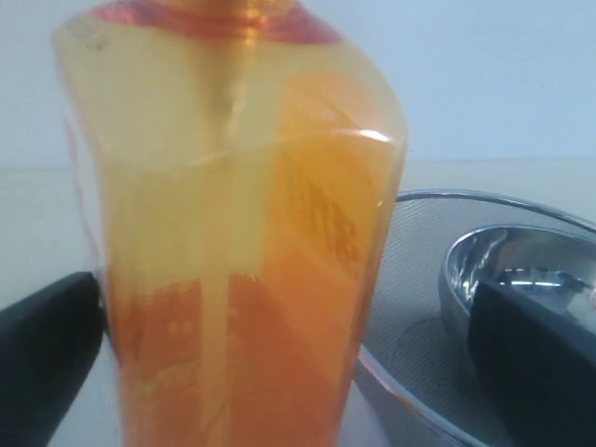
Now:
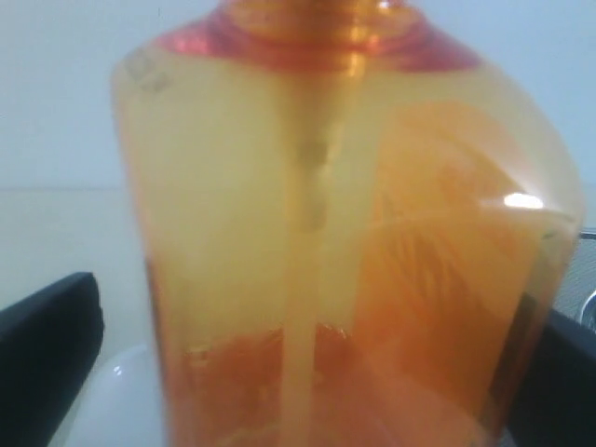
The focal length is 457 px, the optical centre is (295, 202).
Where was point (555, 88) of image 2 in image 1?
[438, 74]
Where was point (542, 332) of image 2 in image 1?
on the gripper
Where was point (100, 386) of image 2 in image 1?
hidden
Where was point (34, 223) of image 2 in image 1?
out of view
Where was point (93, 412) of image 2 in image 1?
hidden
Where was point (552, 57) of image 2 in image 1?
[435, 45]
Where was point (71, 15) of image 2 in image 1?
out of view
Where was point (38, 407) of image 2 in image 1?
on the gripper
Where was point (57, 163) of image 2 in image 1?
out of view
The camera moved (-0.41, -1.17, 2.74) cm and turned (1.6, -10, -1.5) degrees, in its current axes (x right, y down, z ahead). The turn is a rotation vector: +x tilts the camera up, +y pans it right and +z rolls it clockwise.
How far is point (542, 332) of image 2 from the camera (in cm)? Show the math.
Match in image 1: it moves with the camera, so can't triangulate
Estimated depth ≈ 9.6 cm
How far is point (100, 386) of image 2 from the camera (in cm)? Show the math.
Match in image 1: hidden, so can't triangulate
Estimated depth ≈ 26.3 cm
